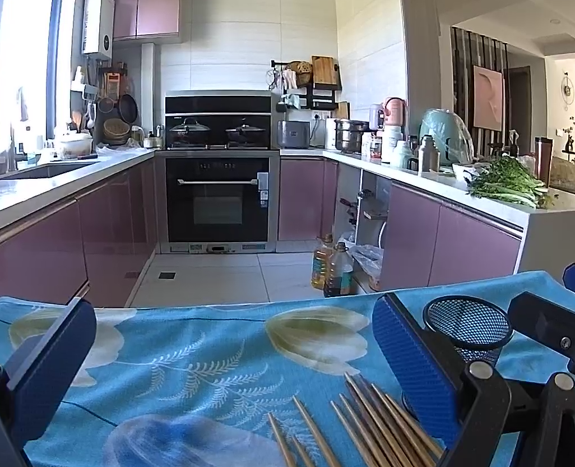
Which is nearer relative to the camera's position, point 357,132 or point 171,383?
point 171,383

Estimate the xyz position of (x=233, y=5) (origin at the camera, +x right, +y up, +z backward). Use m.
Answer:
(-0.412, 1.990, -2.526)

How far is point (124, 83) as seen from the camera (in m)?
2.44

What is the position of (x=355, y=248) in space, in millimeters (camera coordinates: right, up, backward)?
(384, -85, -1935)

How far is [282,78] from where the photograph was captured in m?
2.75

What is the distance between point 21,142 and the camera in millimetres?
1251

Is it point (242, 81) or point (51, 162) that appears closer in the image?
point (51, 162)

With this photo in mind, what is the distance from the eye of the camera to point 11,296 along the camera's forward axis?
58.3 centimetres

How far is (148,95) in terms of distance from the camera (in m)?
2.56

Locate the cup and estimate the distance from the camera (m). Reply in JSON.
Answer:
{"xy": [468, 324], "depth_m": 0.287}

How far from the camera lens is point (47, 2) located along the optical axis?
1.50 metres

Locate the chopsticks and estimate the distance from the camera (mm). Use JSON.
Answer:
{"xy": [365, 451], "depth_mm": 238}

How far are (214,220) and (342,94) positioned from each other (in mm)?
1581

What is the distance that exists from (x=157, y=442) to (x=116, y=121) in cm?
275.7

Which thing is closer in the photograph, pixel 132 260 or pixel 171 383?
pixel 171 383

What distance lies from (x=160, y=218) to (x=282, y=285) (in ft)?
3.37

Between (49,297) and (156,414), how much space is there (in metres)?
0.75

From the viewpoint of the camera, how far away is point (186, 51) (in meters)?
2.57

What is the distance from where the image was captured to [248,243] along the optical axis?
2594 millimetres
